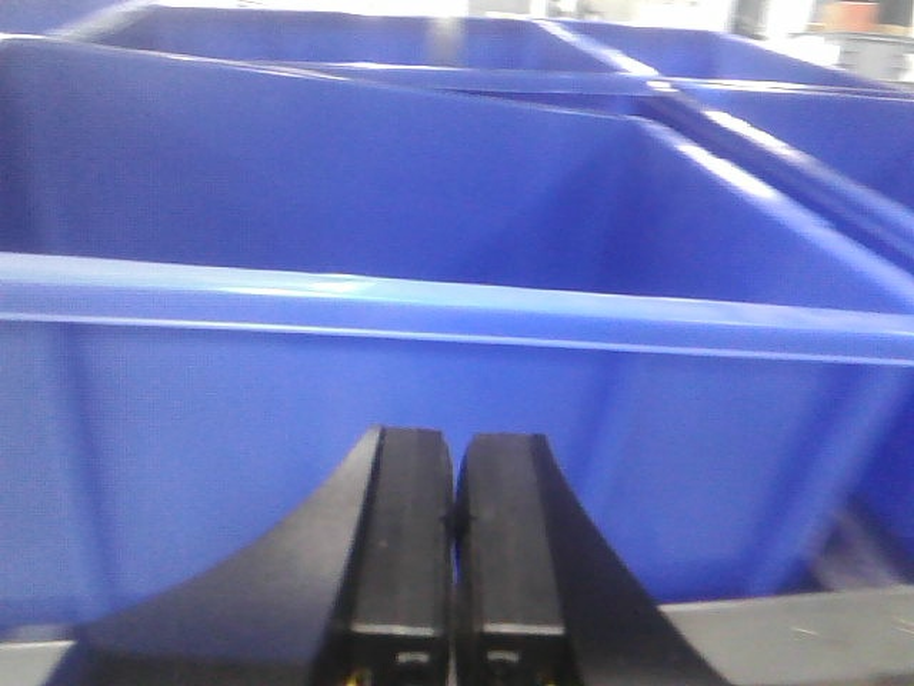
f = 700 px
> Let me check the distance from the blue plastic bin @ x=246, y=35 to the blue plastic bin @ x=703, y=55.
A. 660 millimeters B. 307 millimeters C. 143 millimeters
A. 660 millimeters
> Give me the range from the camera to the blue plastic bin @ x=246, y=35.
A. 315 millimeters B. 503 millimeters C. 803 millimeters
C. 803 millimeters
